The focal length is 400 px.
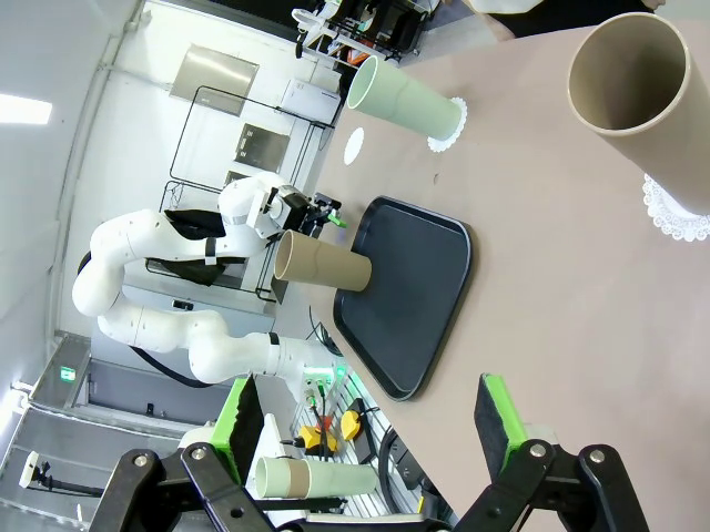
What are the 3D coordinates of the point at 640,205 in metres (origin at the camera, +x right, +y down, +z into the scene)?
(0.255, -0.067, 0.292)

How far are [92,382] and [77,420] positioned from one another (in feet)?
5.218

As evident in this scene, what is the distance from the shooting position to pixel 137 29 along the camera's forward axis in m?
3.228

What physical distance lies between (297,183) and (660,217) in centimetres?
428.4

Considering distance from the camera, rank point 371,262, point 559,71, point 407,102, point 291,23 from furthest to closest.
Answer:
point 291,23
point 371,262
point 407,102
point 559,71

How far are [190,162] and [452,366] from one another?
13.460 feet

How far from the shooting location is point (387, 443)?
0.784m

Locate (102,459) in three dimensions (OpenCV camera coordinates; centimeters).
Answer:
(-220.5, 156.0, 274.2)

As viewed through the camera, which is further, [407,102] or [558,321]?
[407,102]

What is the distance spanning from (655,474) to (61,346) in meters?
5.384

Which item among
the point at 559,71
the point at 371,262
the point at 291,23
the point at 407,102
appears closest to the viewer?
the point at 559,71

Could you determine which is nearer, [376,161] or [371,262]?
[371,262]

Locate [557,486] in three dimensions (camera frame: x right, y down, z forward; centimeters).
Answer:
(5.3, 5.5, 8.8)

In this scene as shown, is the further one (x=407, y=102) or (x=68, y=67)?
(x=68, y=67)

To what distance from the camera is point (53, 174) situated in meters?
2.971

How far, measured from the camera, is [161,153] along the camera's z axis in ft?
12.237

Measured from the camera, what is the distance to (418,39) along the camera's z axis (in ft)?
8.856

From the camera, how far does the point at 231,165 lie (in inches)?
158.97

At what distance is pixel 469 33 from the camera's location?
6.822 ft

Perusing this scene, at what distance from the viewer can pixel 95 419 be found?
310.4 centimetres

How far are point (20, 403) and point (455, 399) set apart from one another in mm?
4147

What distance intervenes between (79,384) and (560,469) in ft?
16.363

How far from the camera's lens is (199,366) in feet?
2.918
